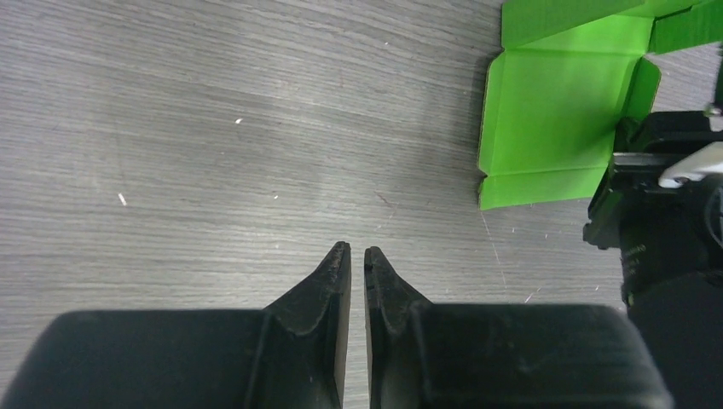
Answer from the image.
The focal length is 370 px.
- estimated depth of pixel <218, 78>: 17.8 cm.
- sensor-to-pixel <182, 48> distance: 16.9 cm.
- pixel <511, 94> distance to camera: 22.7 cm.
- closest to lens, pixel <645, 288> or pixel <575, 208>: Pixel <645, 288>.
